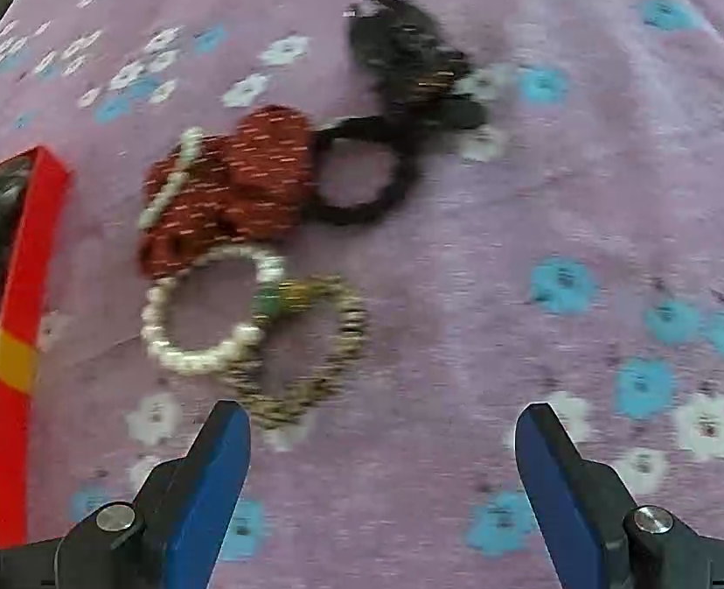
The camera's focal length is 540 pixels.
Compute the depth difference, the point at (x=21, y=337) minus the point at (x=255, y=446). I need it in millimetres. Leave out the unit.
46
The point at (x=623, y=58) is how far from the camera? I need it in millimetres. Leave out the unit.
211
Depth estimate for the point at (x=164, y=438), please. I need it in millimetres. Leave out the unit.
206
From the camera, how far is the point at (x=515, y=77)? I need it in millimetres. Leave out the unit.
224
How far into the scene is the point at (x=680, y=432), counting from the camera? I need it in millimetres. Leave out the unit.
150
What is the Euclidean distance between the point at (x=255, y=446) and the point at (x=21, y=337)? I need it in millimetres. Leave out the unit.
148
